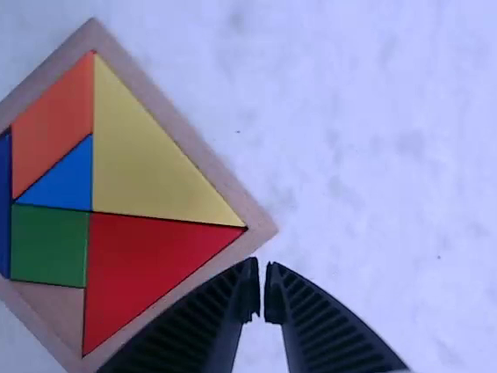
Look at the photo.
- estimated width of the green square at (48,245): 3.3 cm
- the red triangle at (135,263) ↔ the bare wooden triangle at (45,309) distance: 4.7 cm
